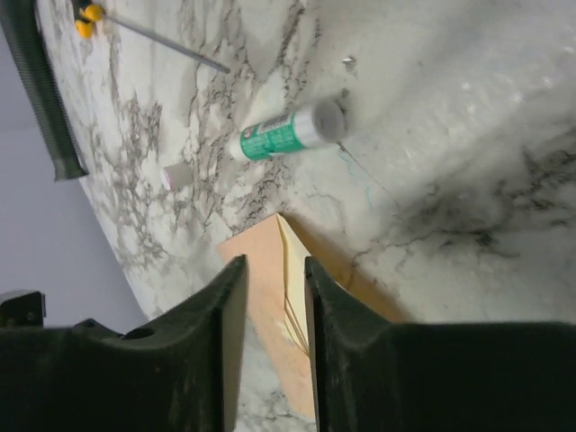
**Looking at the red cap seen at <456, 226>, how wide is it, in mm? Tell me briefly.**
I don't see any red cap in this image.

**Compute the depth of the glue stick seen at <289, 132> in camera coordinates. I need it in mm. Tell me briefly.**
The estimated depth of the glue stick seen at <289, 132> from the camera is 159 mm.

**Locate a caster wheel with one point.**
I can't tell, because I don't see any caster wheel.

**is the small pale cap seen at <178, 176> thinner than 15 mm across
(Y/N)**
N

